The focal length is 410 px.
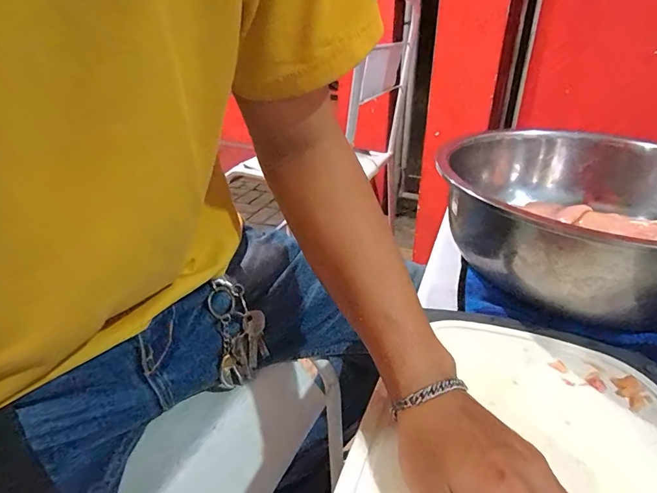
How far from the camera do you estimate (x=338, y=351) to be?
47.7cm

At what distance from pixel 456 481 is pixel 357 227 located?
0.18 meters

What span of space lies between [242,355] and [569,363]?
30.3 centimetres

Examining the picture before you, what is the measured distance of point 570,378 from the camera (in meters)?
0.33

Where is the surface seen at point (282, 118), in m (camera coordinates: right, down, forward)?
(-0.034, -0.098, 0.313)

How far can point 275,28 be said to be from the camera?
0.800 feet

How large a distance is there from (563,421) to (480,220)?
203mm

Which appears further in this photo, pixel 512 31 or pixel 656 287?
pixel 512 31

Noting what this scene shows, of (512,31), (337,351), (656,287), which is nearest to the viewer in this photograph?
(656,287)

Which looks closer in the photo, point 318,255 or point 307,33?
point 307,33

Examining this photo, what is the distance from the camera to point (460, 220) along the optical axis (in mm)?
445

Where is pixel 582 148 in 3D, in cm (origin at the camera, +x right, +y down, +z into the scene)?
(37.5, -14.5, 57.7)

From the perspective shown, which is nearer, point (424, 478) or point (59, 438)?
point (424, 478)

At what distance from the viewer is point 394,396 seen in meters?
0.28

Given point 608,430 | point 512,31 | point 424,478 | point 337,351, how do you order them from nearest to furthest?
point 424,478
point 608,430
point 337,351
point 512,31

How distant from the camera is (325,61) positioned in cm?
26.2

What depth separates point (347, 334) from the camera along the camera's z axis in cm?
47.7

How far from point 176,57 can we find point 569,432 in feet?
1.17

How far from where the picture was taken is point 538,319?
1.306 feet

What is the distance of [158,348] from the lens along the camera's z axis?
0.34 m

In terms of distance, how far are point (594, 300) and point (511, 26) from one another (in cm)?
74.2

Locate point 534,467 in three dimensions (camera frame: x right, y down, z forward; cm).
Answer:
(11.5, 12.3, 22.0)
